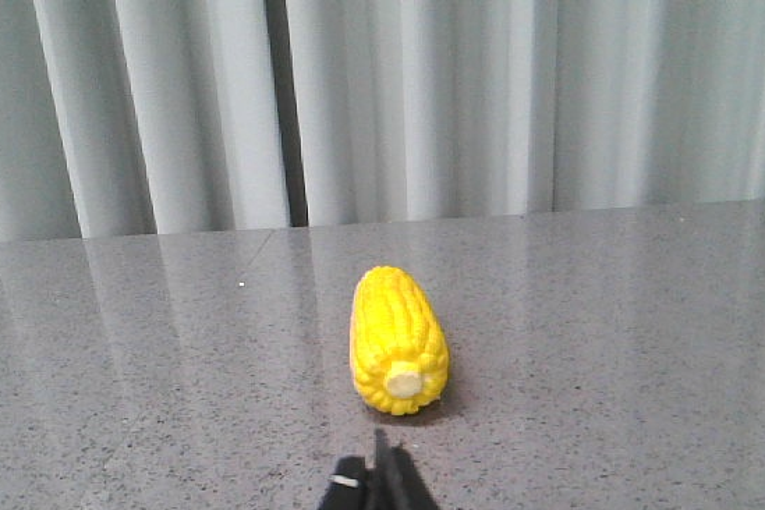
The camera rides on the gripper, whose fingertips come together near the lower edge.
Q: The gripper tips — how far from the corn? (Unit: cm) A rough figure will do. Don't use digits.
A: Twenty-two centimetres
